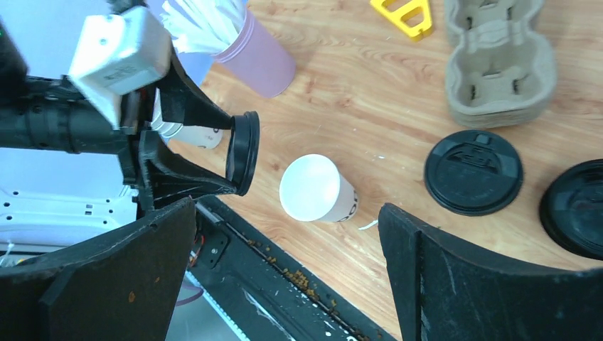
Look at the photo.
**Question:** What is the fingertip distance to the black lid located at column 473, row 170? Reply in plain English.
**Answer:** Distance from the claw tips to the black lid located at column 473, row 170 is estimated at 23.5cm.

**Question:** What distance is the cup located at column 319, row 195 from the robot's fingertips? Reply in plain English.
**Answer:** Distance from the claw tips to the cup located at column 319, row 195 is estimated at 24.7cm.

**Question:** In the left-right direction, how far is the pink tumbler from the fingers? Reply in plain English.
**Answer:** The left/right gap between the gripper fingers and the pink tumbler measures 7.0cm to the left.

